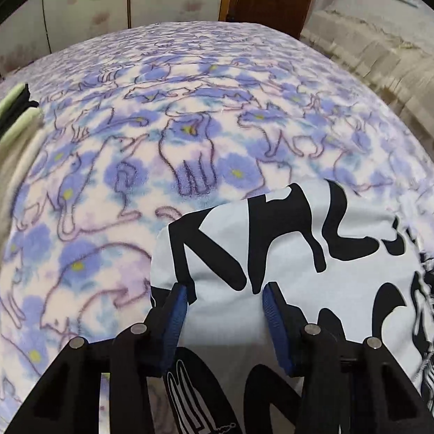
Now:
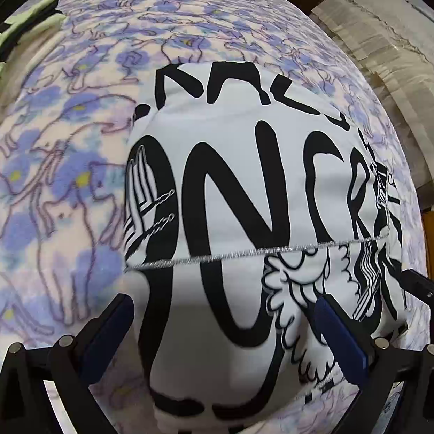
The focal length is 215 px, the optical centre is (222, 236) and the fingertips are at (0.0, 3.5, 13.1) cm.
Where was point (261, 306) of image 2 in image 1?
out of view
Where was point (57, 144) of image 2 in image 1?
[68, 325]
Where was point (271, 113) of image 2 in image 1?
[330, 285]
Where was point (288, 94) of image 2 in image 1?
[343, 229]
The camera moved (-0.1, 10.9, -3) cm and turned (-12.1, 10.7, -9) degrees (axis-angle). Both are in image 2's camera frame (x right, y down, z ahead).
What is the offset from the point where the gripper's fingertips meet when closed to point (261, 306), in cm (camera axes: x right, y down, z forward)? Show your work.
In image 1: out of view, so can't triangulate
Depth by eye ≈ 12.6 cm
Right of the camera ≈ 2.4 cm
Down from the camera ≈ 4.3 cm
Offset = (right, down, depth) − fingertips = (2.4, 4.3, 12.6) − (0.0, 3.5, 13.1) = (2.4, 0.8, -0.5) cm
Is that point where the fingertips would close? maybe
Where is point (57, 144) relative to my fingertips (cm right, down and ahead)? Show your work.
In image 1: (68, 325)
Lens distortion: too large to triangulate
Depth by eye ≈ 14.3 cm
Right of the camera ≈ -15.4 cm
Down from the camera ≈ -8.5 cm
Offset = (right, down, depth) − fingertips = (-15.4, -8.5, 14.3) − (0.0, 3.5, 13.1) = (-15.4, -12.0, 1.2) cm
Is that point where the fingertips would close? no
